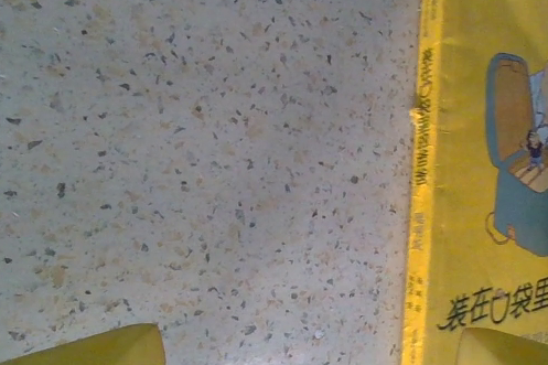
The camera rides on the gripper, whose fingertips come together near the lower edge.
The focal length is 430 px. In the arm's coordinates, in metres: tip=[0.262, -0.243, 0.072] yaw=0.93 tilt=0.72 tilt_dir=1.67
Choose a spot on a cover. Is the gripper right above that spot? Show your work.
Cover: at (524, 292)
Where the gripper would land: (212, 291)
Error right in the image ≈ 0.153 m
Error up in the image ≈ -0.017 m
Image right, in the arm's axes = (cos(yaw), sin(yaw)) = (cos(0.93), sin(0.93)) = (0.598, 0.802)
Image up, in the arm's axes = (-sin(yaw), cos(yaw)) = (-0.802, 0.598)
Move = error right · image right + error up · image up = 0.153 · (0.598, 0.802) + (-0.017) · (-0.802, 0.598) = (0.105, 0.113) m
Goal = tip + move = (0.262, -0.243) + (0.105, 0.113) = (0.367, -0.130) m
Distance to move = √(0.105² + 0.113²) = 0.154 m
Lined up (within 0.02 m)? 0.154 ≥ 0.02, so no
